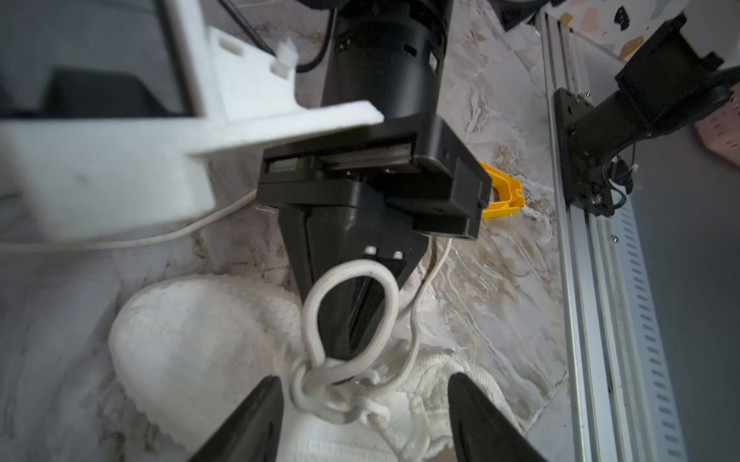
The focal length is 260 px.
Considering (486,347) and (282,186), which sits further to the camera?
(486,347)

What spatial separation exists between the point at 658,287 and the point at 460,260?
11.46 inches

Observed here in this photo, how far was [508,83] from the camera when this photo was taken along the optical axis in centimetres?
38.6

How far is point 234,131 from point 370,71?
0.233ft

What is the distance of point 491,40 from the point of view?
41.6 cm

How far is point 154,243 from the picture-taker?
0.589 ft

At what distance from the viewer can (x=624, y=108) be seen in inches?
11.99

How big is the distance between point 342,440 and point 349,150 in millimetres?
138

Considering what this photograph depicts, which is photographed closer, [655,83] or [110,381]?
[110,381]

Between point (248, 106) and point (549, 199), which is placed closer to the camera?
point (248, 106)

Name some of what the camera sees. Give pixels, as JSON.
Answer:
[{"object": "lace knot", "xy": [320, 380]}]

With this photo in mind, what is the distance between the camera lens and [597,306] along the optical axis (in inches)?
11.22

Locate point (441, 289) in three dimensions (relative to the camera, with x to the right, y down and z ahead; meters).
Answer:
(0.069, 0.042, 0.234)

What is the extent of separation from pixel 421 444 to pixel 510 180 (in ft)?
0.865

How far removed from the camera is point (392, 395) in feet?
0.430

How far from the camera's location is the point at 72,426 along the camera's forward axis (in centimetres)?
13.9

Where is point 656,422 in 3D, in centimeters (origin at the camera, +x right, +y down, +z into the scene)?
(28.7, 16.7, 25.4)

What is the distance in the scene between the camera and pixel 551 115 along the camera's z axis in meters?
0.390
